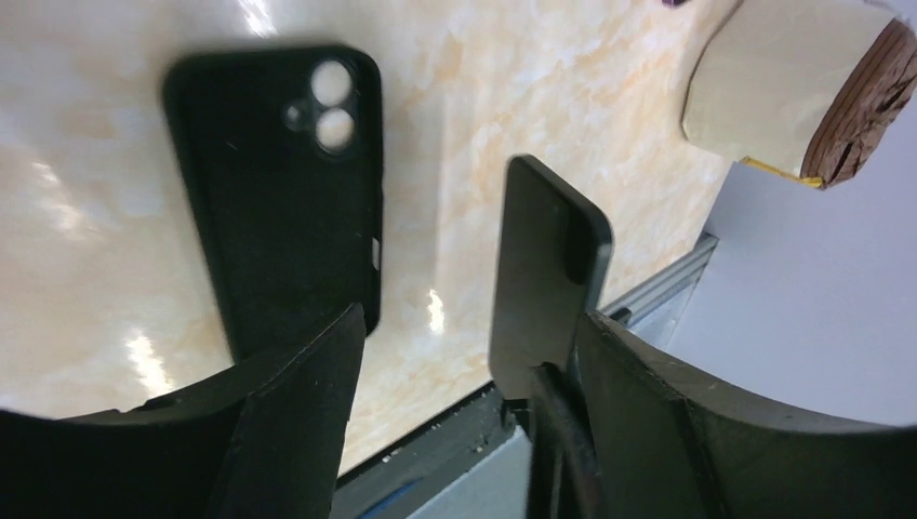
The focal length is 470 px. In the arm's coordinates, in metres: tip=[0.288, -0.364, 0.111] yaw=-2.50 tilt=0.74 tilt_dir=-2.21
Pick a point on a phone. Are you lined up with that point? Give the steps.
Phone: pixel (546, 270)
Where the gripper would land if it went straight down: (327, 205)
Error right in the image ≈ 0.053 m
Error up in the image ≈ -0.016 m
Image right, in the arm's axes = (cos(yaw), sin(yaw)) = (cos(-2.50), sin(-2.50)) = (-0.801, -0.598)
Image up, in the arm's axes = (-sin(yaw), cos(yaw)) = (0.598, -0.801)
Move = error right × image right + error up × image up = 0.053 × (-0.801, -0.598) + (-0.016) × (0.598, -0.801) = (-0.052, -0.019) m
Target = tip + move = (0.288, -0.364) + (-0.052, -0.019) = (0.236, -0.383) m
Length of the move = √((-0.052)² + (-0.019)²) = 0.055 m
Lined up (within 0.02 m)? 0.055 ≥ 0.02, so no
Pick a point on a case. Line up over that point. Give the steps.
Case: pixel (276, 195)
Where the gripper would land if it went straight down: (327, 205)
Error right in the image ≈ -0.020 m
Error up in the image ≈ 0.012 m
Image right, in the arm's axes = (cos(yaw), sin(yaw)) = (cos(-2.50), sin(-2.50)) = (-0.801, -0.598)
Image up, in the arm's axes = (-sin(yaw), cos(yaw)) = (0.598, -0.801)
Move = error right × image right + error up × image up = -0.020 × (-0.801, -0.598) + 0.012 × (0.598, -0.801) = (0.023, 0.002) m
Target = tip + move = (0.288, -0.364) + (0.023, 0.002) = (0.311, -0.362) m
Length of the move = √(0.023² + 0.002²) = 0.023 m
Lined up before the move (within 0.02 m)? 0.023 ≥ 0.02, so no
